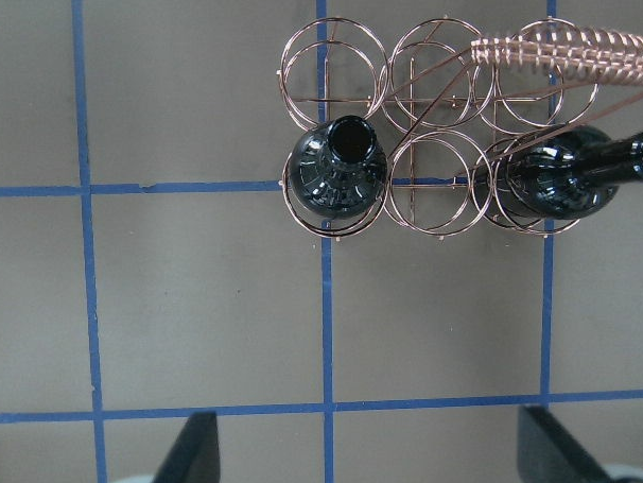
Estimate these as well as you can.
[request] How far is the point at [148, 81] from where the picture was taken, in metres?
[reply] ~0.496 m
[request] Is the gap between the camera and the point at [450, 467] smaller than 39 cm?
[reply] Nope
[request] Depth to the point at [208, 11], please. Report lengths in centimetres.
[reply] ~49.0 cm
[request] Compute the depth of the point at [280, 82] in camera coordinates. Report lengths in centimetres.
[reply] ~46.9 cm
